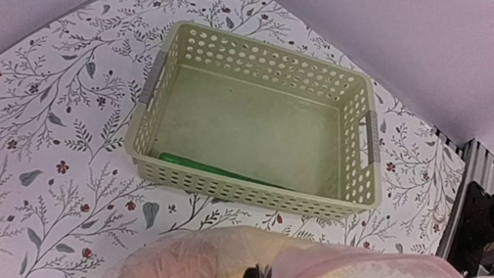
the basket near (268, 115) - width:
11.5 in
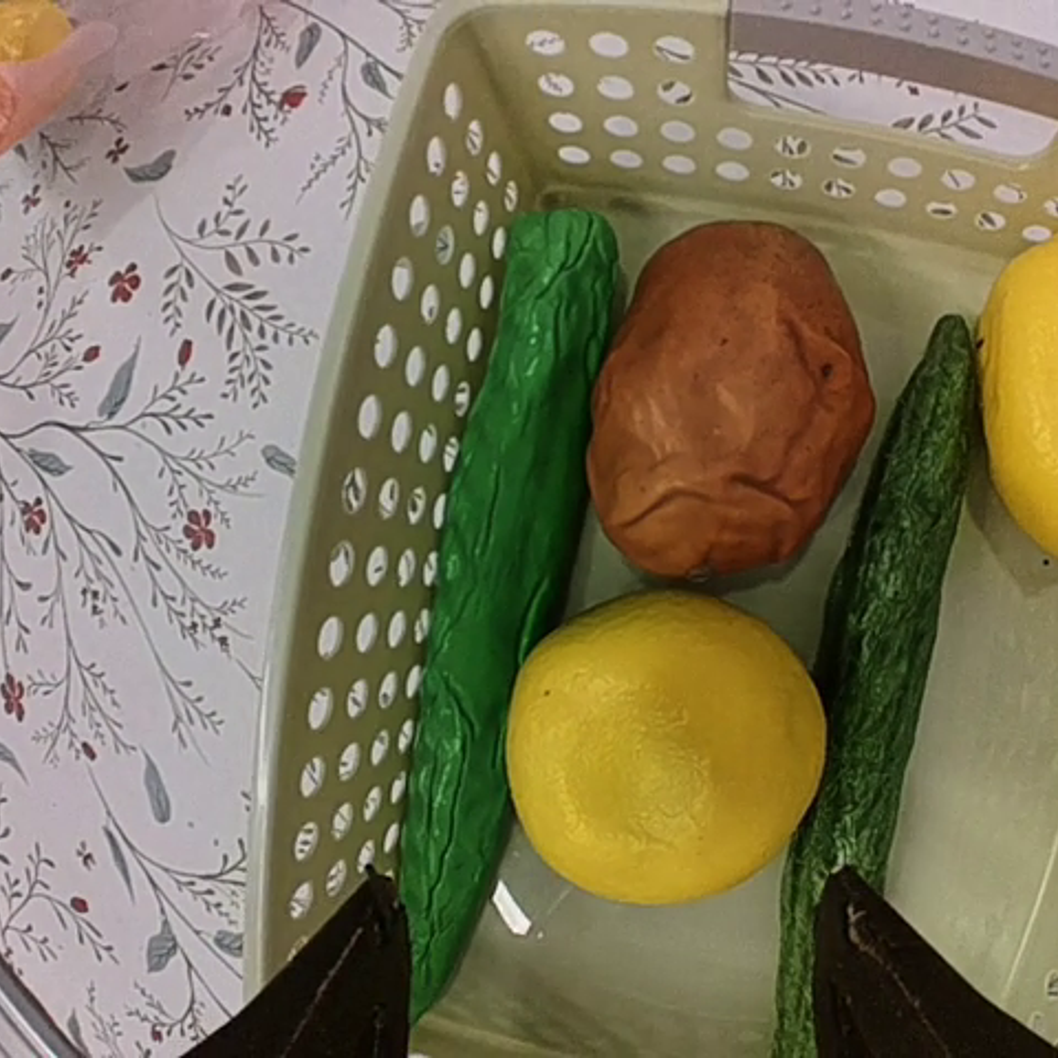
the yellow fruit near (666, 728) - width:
2.7 in
